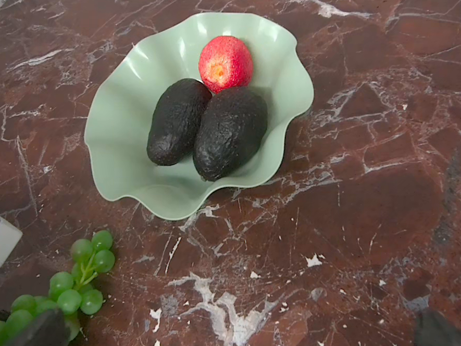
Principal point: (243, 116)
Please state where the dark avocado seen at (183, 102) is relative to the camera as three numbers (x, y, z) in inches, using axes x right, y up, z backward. (-2.0, 0.8, -13.7)
